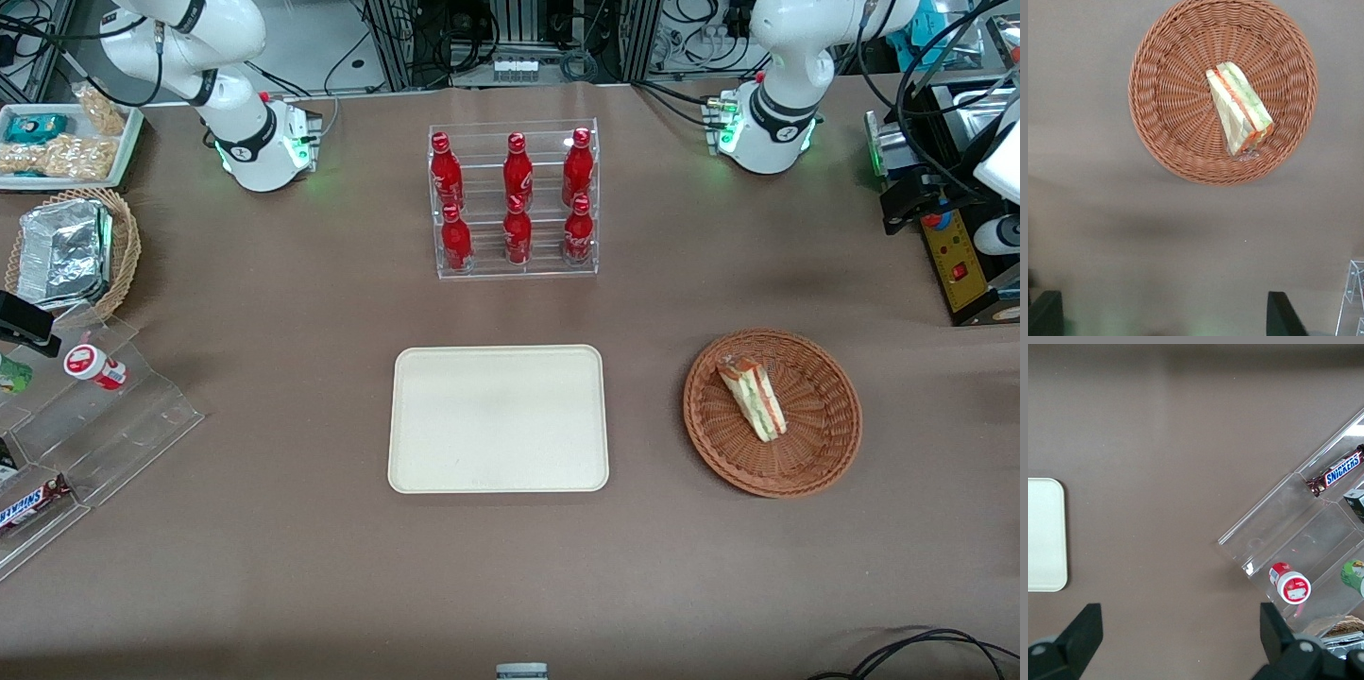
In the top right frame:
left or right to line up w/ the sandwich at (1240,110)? right
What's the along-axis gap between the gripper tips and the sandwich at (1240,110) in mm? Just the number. 351
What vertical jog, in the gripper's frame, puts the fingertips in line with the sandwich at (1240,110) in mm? up by 102
